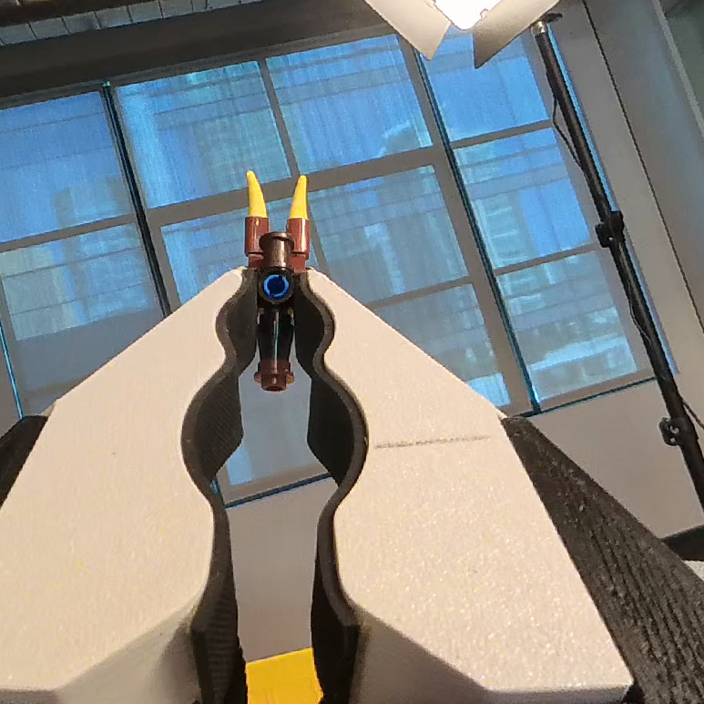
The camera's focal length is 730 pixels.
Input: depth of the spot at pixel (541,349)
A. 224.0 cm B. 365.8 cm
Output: B
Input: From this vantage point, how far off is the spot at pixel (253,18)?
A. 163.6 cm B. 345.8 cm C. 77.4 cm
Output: B
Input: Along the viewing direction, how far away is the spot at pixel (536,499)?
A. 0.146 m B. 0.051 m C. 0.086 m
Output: C
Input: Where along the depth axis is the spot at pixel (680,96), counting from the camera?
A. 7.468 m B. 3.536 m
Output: B
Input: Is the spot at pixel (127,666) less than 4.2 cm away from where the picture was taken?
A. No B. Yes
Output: A
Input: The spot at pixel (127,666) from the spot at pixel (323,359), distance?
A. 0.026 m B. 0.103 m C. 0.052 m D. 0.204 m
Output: C
